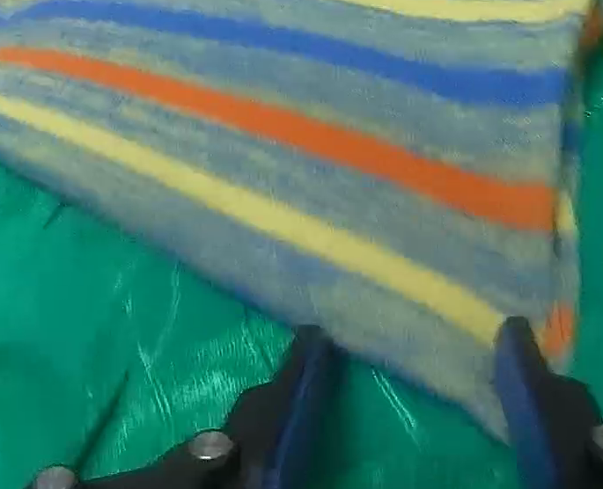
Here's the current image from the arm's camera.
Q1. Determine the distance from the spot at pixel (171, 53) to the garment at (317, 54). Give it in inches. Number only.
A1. 2.2

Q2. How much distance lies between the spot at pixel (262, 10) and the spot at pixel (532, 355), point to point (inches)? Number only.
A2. 5.5

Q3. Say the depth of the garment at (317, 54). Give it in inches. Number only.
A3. 6.1

